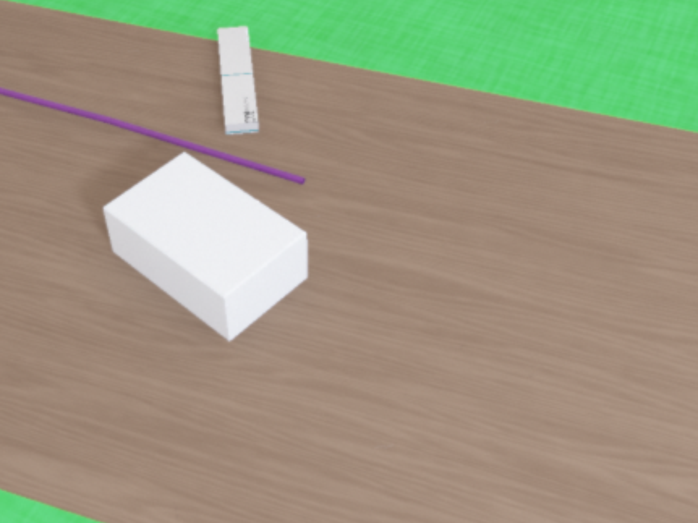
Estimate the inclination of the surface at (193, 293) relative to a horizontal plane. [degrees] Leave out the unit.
90
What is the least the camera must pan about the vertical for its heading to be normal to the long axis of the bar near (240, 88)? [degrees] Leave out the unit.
82
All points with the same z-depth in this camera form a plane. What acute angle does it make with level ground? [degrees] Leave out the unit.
42
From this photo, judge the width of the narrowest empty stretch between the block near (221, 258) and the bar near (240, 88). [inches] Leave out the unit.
2
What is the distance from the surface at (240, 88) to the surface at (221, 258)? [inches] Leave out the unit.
6
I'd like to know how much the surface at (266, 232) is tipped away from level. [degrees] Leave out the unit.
0
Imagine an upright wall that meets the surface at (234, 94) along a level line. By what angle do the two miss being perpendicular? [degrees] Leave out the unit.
0
